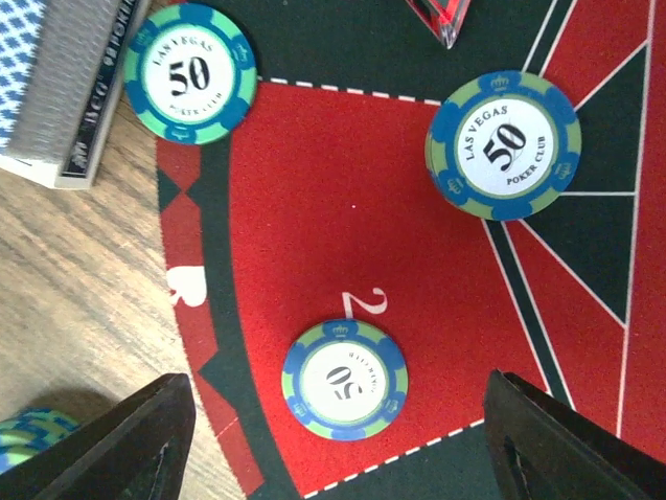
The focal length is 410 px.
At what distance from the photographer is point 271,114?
123mm

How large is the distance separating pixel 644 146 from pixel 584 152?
0.055ft

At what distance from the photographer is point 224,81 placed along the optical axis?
0.12m

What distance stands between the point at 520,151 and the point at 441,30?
40 mm

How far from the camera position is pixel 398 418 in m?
0.13

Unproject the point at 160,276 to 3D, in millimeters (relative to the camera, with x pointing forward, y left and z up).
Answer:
(134, 57, -9)

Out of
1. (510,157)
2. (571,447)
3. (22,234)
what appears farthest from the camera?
(22,234)

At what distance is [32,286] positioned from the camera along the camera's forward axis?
0.451ft

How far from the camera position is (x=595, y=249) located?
12.2cm

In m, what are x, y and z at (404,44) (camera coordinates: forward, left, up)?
(0.118, -0.021, 0.060)

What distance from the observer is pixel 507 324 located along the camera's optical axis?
0.13 metres

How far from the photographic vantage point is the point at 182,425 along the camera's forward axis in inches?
3.52

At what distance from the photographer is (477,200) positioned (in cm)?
11.3

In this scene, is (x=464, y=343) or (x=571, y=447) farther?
(x=464, y=343)

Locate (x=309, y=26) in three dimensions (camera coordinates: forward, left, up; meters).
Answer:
(0.119, 0.007, 0.066)

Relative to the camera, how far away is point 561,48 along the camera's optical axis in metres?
0.12

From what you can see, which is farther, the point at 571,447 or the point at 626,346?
the point at 626,346

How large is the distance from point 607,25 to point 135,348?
0.18 metres

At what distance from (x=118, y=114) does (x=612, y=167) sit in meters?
0.15

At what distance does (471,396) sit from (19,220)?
16.0 centimetres

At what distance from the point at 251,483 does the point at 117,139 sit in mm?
123

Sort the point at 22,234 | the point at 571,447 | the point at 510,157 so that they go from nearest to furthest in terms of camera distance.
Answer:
the point at 571,447 < the point at 510,157 < the point at 22,234
